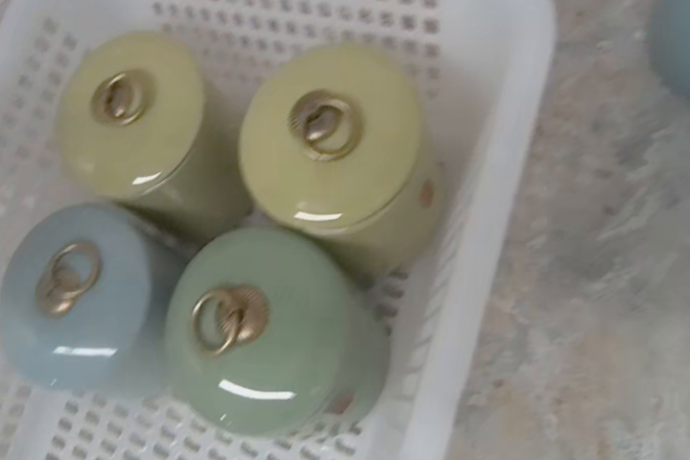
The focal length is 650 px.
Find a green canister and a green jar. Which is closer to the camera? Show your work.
Green canister: pixel (274, 340), depth ≈ 25.1 cm
Green jar: pixel (147, 132), depth ≈ 30.2 cm
Comparison: 25.1 < 30.2
Closer to the camera: green canister
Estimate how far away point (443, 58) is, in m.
0.296
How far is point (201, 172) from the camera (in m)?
0.318
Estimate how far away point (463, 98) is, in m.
0.301
